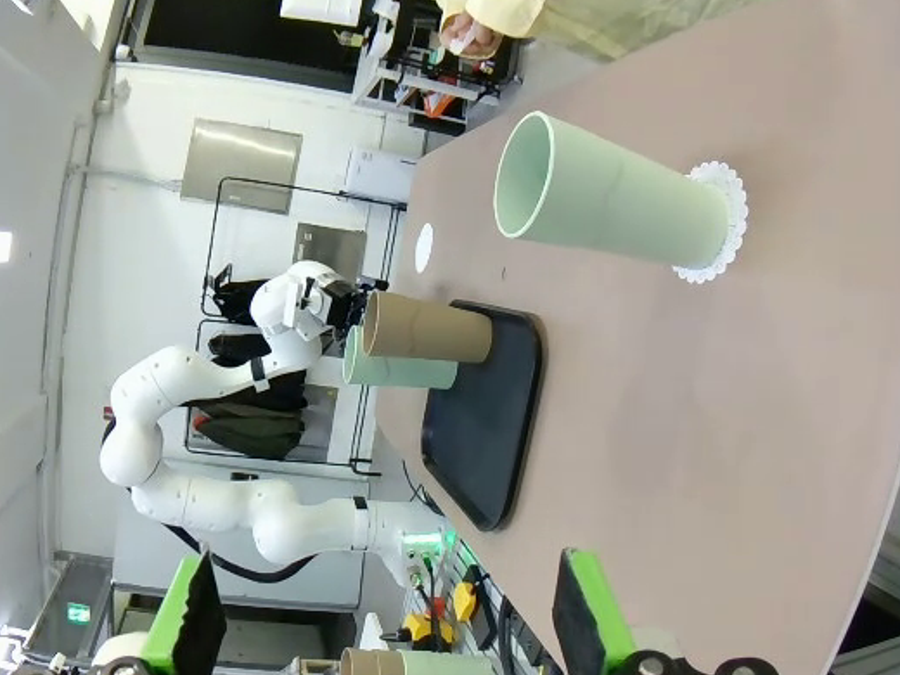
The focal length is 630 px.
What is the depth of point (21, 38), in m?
2.491
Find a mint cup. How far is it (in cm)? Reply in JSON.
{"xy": [570, 186], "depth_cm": 35.7}
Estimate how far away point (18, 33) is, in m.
2.415
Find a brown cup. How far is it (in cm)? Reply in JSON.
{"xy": [405, 327], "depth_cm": 77.0}
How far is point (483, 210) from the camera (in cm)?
88.4
